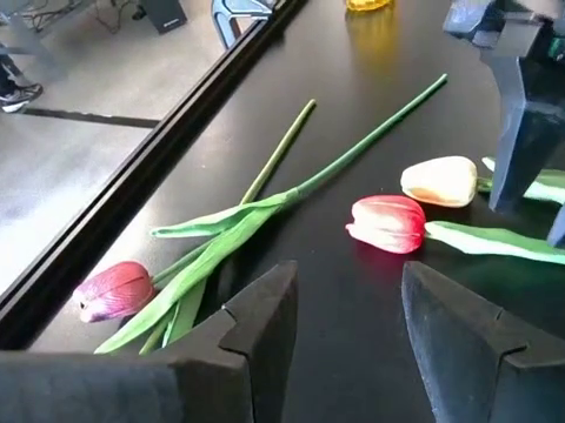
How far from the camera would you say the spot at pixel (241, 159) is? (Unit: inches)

~13.3 in

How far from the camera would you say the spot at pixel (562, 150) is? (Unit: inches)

~9.4 in

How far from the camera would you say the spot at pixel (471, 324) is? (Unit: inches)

~2.6 in

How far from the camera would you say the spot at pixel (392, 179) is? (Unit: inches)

~10.6 in

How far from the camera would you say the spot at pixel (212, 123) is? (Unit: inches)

~15.2 in

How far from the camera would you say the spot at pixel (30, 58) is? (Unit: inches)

~132.9 in

